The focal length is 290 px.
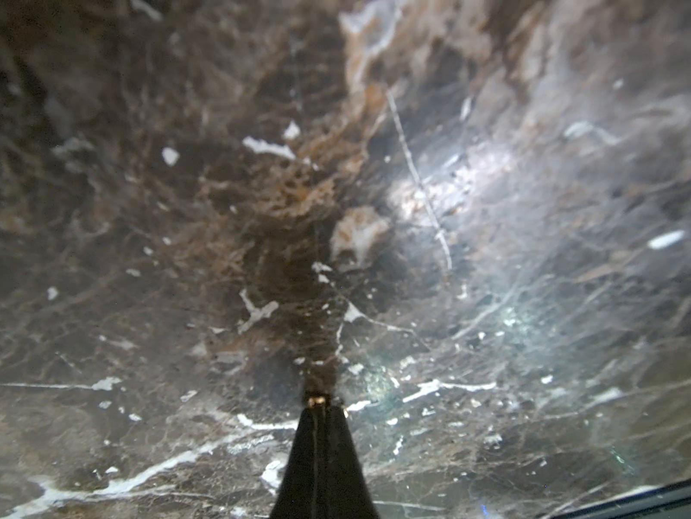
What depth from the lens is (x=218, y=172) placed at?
61mm

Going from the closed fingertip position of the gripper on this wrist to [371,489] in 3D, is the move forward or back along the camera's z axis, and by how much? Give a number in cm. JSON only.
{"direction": "forward", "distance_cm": 3.7}

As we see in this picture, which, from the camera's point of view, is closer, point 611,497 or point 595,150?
point 595,150

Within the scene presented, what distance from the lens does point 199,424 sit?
101mm

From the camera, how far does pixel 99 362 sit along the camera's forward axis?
83 mm

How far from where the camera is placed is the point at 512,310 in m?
0.09

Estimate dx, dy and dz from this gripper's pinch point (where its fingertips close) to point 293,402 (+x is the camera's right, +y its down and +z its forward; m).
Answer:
(-0.010, -0.004, 0.004)

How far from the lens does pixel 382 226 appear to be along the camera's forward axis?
7.1 centimetres

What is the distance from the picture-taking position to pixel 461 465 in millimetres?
127

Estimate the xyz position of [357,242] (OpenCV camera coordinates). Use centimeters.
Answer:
(0.3, -0.4, 7.2)

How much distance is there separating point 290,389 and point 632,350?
0.361 feet

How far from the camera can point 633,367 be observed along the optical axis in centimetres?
10.5

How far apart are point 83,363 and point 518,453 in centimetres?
16.4

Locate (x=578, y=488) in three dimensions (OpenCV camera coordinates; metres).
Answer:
(0.108, 0.100, 0.146)

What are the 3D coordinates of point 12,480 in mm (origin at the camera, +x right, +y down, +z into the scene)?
(-140, 87, 109)

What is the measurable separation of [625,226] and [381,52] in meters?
0.07

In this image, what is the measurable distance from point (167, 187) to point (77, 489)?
144mm

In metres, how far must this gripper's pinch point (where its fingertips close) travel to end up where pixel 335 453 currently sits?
0.02

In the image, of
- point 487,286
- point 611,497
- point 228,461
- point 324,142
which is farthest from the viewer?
point 611,497

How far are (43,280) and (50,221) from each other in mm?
18

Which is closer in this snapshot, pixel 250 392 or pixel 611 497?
pixel 250 392

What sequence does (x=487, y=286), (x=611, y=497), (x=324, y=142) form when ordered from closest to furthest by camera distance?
(x=324, y=142) < (x=487, y=286) < (x=611, y=497)

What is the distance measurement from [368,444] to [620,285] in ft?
0.31

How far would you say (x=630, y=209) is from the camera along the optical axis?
0.248ft

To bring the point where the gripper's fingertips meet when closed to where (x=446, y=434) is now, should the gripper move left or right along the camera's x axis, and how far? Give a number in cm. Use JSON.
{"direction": "right", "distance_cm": 4.7}

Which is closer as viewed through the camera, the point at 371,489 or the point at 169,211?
the point at 169,211

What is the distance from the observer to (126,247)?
6.6 centimetres
